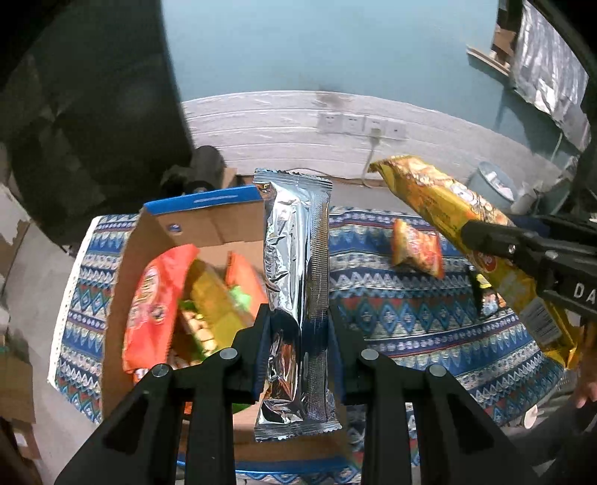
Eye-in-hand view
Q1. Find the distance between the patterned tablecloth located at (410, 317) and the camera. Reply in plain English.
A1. Its depth is about 11.4 inches.

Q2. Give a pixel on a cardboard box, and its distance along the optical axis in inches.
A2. (209, 228), 12.8 inches

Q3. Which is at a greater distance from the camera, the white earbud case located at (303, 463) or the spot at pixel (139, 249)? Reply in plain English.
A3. There isn't a white earbud case in this view.

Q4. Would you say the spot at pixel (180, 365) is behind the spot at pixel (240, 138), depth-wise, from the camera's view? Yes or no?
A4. no

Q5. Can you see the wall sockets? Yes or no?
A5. yes

